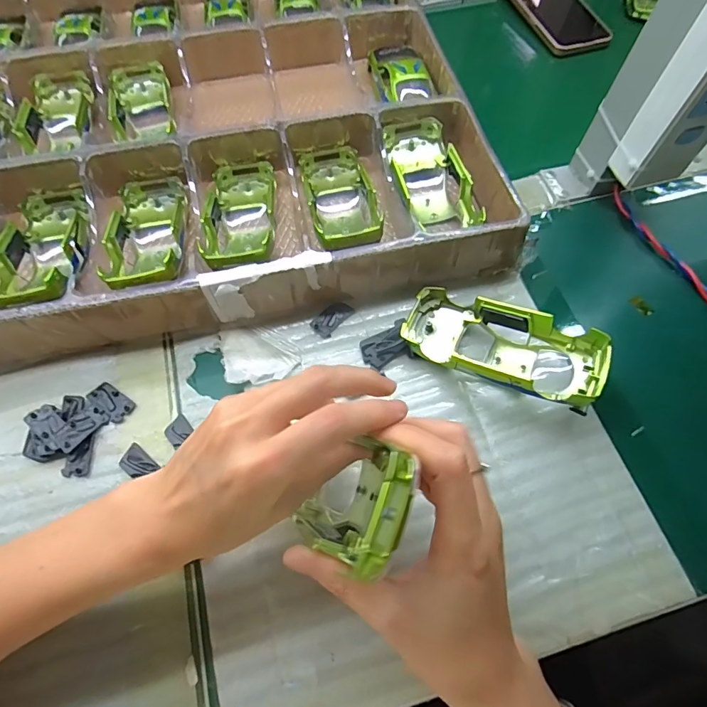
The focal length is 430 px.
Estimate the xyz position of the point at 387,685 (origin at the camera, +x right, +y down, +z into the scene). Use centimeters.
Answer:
(1.9, 18.3, 23.8)

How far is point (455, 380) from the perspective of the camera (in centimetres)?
31.4

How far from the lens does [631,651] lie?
0.886m

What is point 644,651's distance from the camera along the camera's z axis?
0.882 metres

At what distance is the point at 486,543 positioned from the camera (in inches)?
7.14

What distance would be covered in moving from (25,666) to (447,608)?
0.784 ft

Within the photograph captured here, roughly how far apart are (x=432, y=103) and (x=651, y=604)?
1.305 feet

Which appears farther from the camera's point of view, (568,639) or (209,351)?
(209,351)

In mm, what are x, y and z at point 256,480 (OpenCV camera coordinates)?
(-39, 51, 173)

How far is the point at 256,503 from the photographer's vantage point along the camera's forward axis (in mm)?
182

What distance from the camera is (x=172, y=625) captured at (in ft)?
0.825

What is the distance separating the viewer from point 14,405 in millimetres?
307

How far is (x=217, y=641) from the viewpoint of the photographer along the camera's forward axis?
246mm

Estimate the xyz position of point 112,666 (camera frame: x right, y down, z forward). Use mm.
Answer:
(-136, 176, 244)

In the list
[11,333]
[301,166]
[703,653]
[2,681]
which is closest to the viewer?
[2,681]

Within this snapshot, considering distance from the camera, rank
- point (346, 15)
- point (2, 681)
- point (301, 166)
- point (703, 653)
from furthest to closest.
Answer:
point (703, 653) > point (346, 15) > point (301, 166) > point (2, 681)

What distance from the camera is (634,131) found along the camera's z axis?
32.5cm

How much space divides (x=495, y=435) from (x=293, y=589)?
16.1cm

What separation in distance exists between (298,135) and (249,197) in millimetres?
68

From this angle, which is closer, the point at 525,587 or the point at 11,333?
the point at 525,587

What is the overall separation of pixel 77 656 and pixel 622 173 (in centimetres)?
49.4

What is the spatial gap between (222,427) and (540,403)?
0.723ft

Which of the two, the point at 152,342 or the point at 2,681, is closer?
the point at 2,681
